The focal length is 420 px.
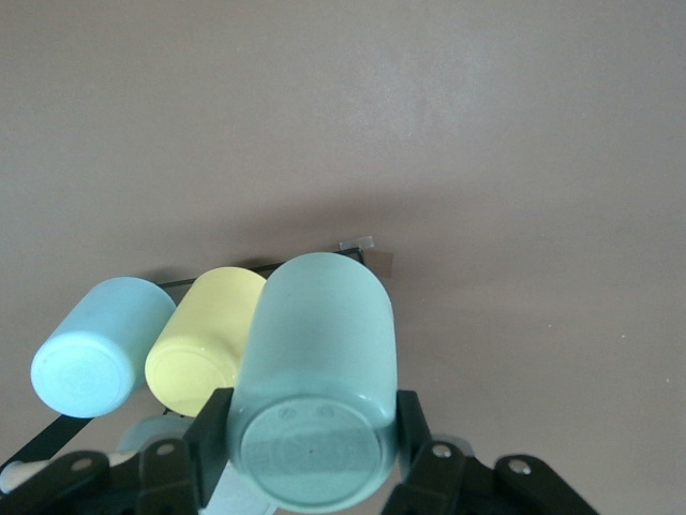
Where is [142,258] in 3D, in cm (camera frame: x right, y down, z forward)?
(-19.4, -0.1, 39.2)

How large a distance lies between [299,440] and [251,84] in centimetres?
30.5

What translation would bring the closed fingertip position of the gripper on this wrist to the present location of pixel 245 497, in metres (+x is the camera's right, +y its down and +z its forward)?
(-0.050, 0.085, 0.086)

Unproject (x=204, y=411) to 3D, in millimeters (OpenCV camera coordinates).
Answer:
(-47, 51, 137)

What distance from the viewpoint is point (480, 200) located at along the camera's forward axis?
1.187ft

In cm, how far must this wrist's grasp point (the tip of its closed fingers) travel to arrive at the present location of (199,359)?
10.2

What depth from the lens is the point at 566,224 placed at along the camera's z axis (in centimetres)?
36.3

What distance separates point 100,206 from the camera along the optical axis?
15.01 inches

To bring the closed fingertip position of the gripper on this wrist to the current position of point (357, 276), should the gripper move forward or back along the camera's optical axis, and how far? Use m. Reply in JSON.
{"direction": "forward", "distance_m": 0.027}

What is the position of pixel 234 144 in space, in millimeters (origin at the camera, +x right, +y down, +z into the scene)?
(-97, -100, 360)

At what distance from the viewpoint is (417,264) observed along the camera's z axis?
0.380m

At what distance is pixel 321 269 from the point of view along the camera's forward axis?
0.189 meters

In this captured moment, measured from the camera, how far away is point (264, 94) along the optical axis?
0.348 meters

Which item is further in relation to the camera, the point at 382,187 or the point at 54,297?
the point at 54,297

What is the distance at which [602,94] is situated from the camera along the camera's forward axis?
334mm

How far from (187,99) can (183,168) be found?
59mm

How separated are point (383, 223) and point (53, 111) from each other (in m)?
0.307

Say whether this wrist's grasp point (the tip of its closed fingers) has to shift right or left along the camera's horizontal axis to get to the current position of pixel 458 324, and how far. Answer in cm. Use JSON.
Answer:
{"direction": "right", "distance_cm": 11.7}

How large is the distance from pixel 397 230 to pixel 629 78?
22.2 cm

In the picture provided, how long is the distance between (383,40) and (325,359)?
0.291m

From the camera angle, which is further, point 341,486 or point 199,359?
point 199,359

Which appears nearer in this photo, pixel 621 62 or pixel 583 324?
pixel 621 62

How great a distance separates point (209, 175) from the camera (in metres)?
0.369

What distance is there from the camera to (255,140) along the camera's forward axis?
0.359 m

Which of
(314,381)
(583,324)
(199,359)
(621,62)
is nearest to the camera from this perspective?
(314,381)

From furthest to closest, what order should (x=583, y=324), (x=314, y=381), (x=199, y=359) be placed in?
(x=583, y=324) → (x=199, y=359) → (x=314, y=381)

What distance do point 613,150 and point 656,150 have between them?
35 millimetres
